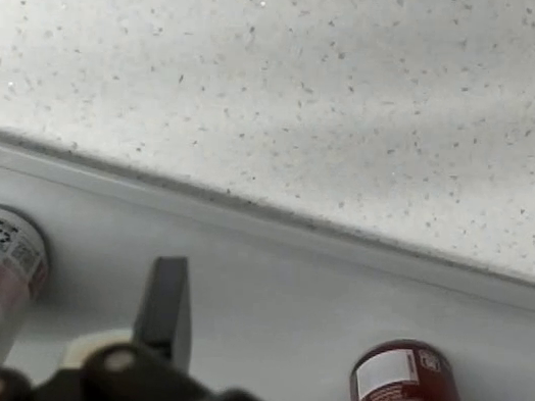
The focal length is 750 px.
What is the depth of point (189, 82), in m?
0.34
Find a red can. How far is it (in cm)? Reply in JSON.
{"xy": [403, 396], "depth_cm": 36.9}
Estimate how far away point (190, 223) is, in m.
0.38
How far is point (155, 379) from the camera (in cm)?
10.8
